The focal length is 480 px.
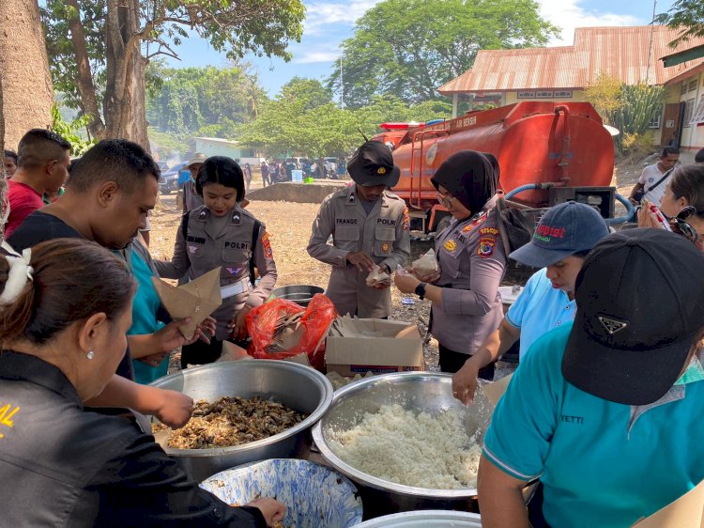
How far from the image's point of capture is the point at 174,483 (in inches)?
43.3

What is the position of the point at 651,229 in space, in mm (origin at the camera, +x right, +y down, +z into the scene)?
(612, -70, 982)

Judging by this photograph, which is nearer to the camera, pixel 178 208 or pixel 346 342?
pixel 346 342

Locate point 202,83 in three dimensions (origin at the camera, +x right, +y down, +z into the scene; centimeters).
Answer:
(-2201, -2656, 7075)

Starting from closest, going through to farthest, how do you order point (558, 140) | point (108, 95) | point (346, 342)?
point (346, 342), point (558, 140), point (108, 95)

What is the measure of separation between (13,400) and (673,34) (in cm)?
3696

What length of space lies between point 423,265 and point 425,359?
2255mm

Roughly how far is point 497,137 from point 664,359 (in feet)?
21.7

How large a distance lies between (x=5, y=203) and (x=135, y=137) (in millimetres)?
10283

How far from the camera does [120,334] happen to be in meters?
1.23

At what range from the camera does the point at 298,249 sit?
1038 centimetres

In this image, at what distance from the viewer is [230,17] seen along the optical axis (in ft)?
43.2

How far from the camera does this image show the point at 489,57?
99.4 ft

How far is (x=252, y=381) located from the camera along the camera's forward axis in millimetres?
2467

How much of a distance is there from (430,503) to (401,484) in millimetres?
168

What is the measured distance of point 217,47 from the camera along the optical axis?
47.6 feet

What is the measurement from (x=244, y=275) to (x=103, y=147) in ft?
5.01

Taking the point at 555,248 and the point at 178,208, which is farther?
the point at 178,208

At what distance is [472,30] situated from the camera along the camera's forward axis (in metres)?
43.6

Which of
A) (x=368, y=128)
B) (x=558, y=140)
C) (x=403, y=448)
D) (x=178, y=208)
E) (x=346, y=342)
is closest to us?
(x=403, y=448)

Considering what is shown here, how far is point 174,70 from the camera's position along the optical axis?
2771 inches

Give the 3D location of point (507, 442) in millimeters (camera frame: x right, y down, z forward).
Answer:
(357, 411, 1105)

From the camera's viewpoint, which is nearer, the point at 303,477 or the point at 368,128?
the point at 303,477
